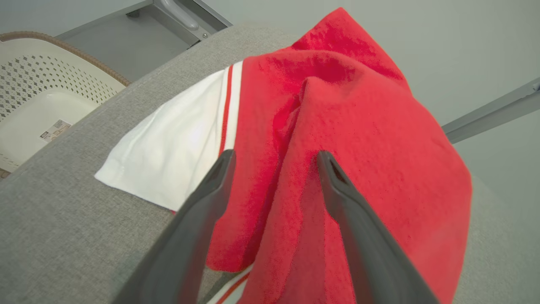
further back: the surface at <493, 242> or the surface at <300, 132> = surface at <493, 242>
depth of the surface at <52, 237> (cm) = 12
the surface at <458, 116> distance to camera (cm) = 53
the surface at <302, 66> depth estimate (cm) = 15
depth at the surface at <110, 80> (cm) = 40
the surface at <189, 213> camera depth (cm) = 7
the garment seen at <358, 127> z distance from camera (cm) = 11
